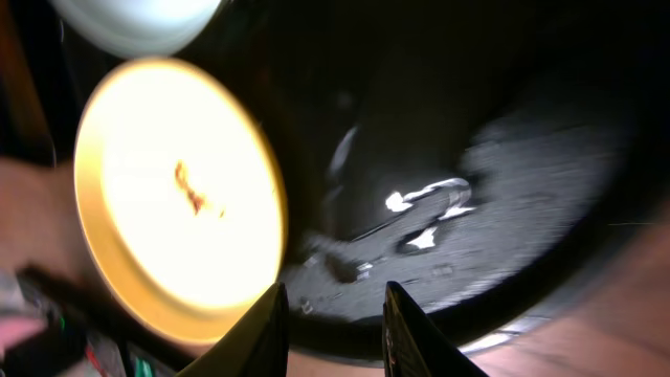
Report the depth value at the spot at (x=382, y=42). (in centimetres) 14.8 centimetres, roughly.
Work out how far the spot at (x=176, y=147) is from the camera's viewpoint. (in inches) I'd estimate 9.0 inches.
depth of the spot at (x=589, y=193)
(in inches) It's about 4.8 inches away.
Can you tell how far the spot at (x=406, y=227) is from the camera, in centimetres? Depth: 16.5 centimetres.
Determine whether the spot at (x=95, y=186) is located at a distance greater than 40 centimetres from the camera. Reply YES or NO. NO
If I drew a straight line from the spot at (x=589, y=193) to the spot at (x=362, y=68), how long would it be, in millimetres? Straight line: 103 millimetres.
